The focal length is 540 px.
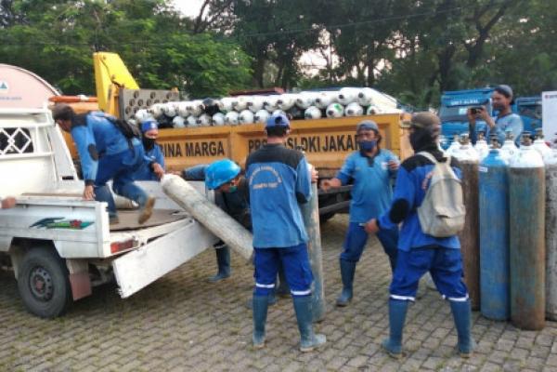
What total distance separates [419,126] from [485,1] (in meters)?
22.1

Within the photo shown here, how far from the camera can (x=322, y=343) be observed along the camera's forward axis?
13.6 ft

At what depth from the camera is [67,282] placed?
4.84 meters

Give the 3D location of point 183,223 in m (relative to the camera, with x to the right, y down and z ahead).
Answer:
(-0.92, 0.36, 5.26)

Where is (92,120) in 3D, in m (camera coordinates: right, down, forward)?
(-1.85, -0.65, 5.40)

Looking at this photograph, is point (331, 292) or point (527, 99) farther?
point (527, 99)

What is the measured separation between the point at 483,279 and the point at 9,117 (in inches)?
207

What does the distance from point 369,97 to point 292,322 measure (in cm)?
315

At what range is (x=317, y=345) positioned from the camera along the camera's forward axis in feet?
13.4

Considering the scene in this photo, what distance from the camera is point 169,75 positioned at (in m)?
15.7

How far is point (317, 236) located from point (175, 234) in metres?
1.36

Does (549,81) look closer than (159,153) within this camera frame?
No

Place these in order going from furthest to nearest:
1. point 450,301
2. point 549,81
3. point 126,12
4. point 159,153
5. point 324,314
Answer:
point 549,81 → point 126,12 → point 159,153 → point 324,314 → point 450,301

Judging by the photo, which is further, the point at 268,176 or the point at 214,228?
the point at 214,228

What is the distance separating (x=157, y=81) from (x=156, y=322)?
11.1 metres

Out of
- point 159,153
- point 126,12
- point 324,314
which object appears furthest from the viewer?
point 126,12

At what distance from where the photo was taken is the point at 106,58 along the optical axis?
9.42 m

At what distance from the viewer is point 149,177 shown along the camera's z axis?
6.39 meters

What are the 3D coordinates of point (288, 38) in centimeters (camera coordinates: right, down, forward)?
(45, -672, 2478)

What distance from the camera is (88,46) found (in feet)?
48.3

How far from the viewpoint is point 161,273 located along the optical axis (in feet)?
15.9

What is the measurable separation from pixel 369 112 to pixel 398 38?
66.6 ft

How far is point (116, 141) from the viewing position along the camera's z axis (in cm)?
554
